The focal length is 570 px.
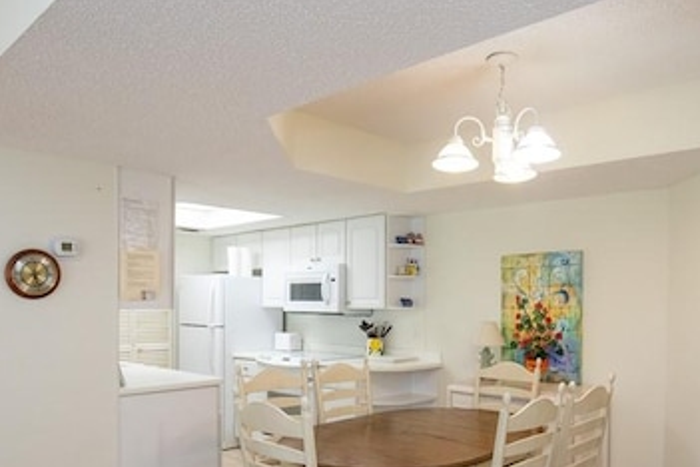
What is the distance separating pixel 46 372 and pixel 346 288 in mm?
2427

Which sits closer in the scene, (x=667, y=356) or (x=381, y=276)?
(x=667, y=356)

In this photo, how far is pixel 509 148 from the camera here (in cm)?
236

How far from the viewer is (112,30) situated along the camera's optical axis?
5.60 ft

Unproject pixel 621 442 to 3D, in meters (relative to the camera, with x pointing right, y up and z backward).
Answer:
(1.74, -1.33, -3.38)

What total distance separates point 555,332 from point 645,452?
0.93 m

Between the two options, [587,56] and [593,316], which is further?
[593,316]

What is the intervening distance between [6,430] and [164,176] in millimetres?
1560

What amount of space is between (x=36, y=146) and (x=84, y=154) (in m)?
0.21

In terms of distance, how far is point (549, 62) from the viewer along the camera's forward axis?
2.51 metres

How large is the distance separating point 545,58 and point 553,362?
2.10 meters

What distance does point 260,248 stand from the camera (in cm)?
588

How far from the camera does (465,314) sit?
429cm

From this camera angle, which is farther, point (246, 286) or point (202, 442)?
point (246, 286)

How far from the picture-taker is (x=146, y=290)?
339 centimetres

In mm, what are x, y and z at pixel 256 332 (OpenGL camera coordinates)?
(-891, -983, -5583)

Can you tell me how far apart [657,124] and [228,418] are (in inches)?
168

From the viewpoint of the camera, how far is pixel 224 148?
2.94 metres

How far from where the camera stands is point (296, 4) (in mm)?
1529

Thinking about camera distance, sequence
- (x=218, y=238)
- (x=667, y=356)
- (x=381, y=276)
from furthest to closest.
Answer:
(x=218, y=238), (x=381, y=276), (x=667, y=356)

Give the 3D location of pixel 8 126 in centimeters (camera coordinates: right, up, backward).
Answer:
(-142, 43, -263)

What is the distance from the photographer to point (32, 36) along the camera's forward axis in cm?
176

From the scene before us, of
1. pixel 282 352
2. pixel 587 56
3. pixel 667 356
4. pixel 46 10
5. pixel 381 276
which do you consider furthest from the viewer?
pixel 282 352
